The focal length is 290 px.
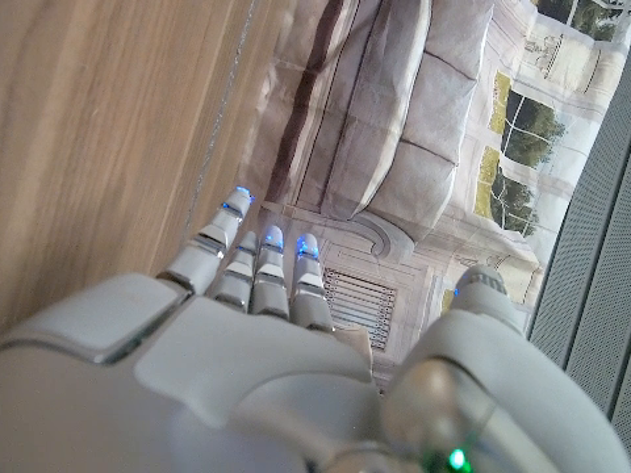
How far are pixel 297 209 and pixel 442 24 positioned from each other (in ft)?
1.57

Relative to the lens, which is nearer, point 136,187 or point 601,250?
point 136,187

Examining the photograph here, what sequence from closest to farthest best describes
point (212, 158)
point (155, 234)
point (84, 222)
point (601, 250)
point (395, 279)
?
point (84, 222), point (155, 234), point (212, 158), point (395, 279), point (601, 250)

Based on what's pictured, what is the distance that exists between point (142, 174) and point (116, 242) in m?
0.05

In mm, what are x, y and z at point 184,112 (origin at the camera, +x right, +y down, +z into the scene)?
(-118, -103, 263)

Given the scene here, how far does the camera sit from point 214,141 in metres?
0.39

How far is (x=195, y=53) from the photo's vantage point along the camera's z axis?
0.25 meters

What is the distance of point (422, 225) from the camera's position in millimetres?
662

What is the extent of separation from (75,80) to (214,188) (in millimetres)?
338

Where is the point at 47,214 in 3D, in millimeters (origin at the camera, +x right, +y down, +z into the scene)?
(-130, -10, 137)

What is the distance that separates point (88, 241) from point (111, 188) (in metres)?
0.03

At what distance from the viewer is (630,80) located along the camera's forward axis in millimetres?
1400

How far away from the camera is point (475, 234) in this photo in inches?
26.85

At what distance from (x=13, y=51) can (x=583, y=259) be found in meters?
1.79

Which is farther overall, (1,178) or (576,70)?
(576,70)

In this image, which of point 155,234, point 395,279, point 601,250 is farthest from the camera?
point 601,250

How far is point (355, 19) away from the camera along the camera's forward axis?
0.67m

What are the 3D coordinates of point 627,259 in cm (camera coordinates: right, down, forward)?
(126.7, 8.9, 125.9)

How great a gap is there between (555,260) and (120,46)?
1680 millimetres

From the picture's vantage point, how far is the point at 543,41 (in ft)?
2.55

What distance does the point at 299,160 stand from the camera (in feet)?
2.00

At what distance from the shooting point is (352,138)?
0.61 metres

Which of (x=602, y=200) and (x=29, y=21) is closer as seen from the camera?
(x=29, y=21)
